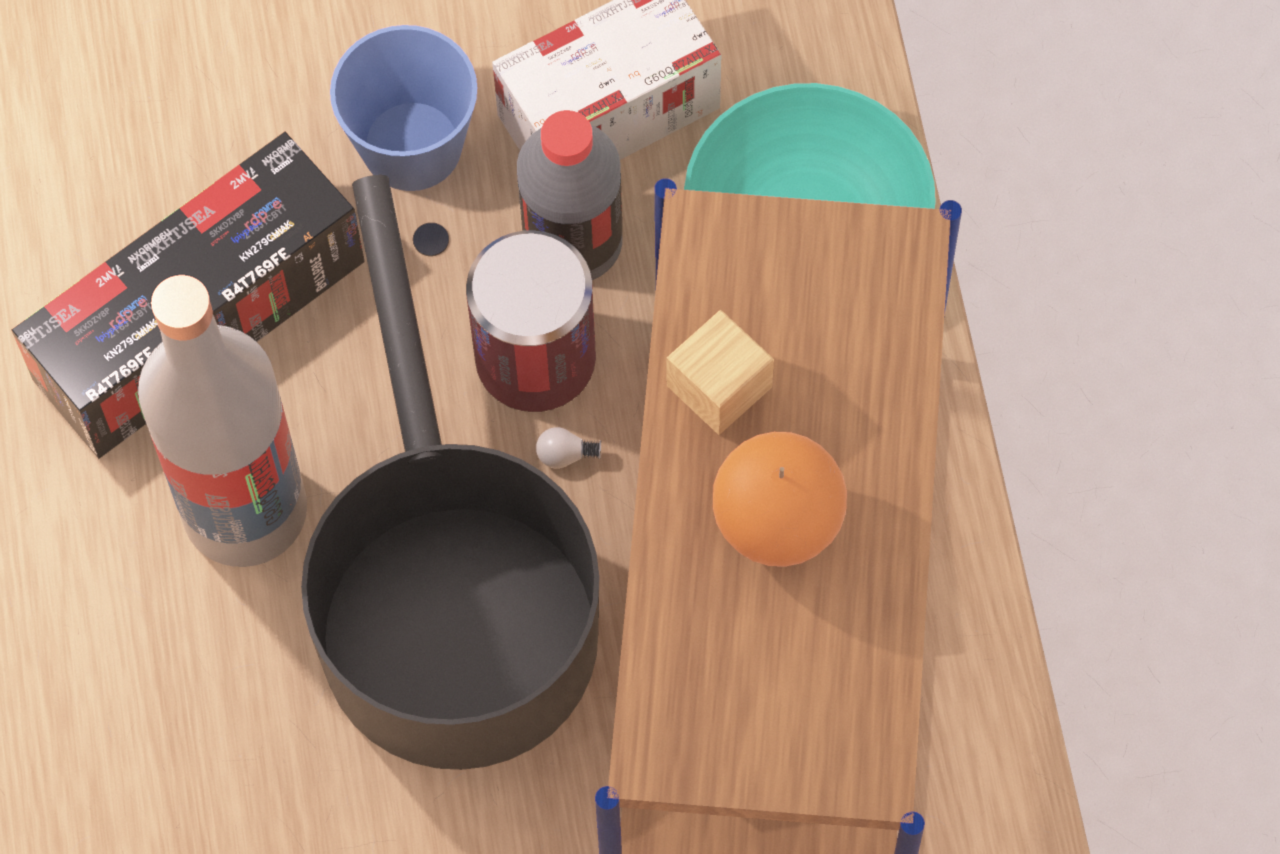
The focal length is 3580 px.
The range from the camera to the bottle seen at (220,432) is 6.5 ft.
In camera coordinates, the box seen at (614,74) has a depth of 7.2 ft.
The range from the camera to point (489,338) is 6.9 ft.
